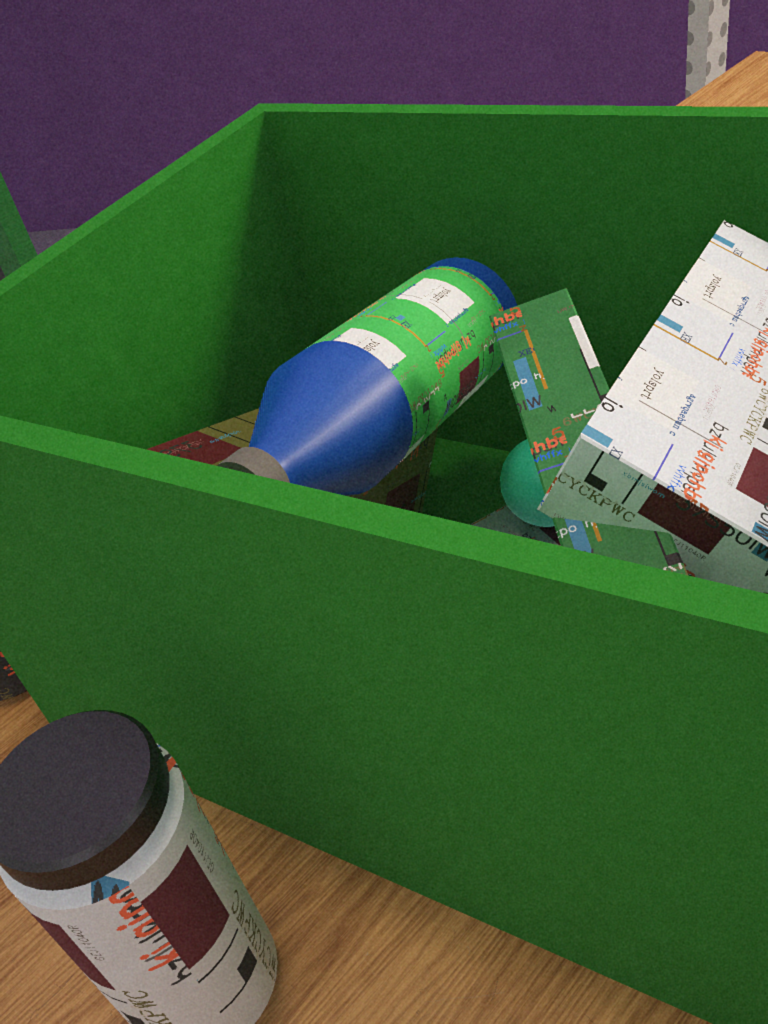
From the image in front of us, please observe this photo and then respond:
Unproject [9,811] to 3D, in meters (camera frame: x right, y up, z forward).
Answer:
(-0.115, -0.092, 0.291)

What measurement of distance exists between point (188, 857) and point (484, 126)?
36.8cm

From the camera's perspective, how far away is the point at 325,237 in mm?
572

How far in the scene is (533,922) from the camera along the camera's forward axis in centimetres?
36.7

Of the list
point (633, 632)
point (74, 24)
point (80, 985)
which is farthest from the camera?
point (74, 24)

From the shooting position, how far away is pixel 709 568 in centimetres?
29.7

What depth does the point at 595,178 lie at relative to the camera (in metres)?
0.465

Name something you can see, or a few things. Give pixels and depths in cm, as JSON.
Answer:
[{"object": "bottle", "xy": [378, 382], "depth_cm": 39.5}]

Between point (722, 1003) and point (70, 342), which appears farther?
point (70, 342)

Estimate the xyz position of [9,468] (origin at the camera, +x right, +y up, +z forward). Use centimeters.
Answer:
(-13.1, 1.5, 33.0)

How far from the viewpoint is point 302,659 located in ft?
1.041

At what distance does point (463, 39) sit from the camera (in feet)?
8.900

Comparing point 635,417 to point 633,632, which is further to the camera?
point 635,417

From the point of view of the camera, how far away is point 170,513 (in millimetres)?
296

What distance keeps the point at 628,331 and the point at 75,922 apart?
0.389m

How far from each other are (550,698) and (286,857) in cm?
21.7

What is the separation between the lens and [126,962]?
310mm

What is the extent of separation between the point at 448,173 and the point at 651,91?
2.542 m
